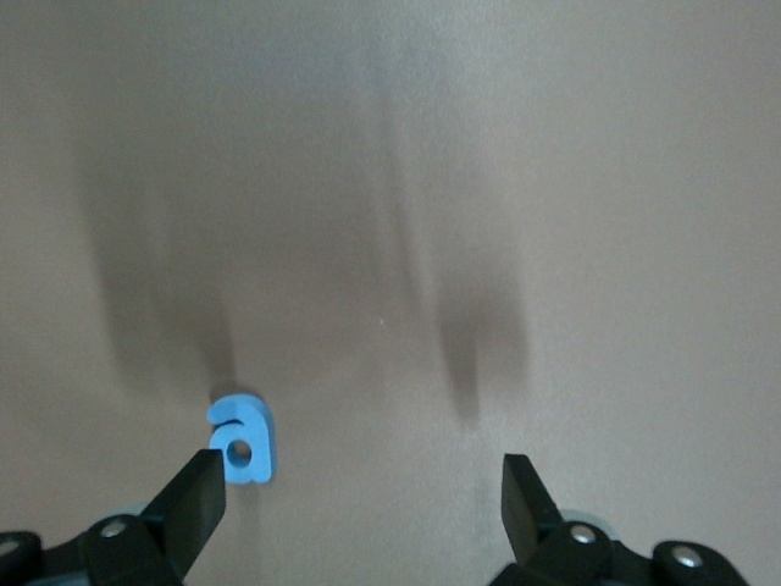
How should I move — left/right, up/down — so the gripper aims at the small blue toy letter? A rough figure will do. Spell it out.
Forty-eight millimetres left, fourteen millimetres up
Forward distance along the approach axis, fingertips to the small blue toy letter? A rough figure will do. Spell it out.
Seventeen millimetres
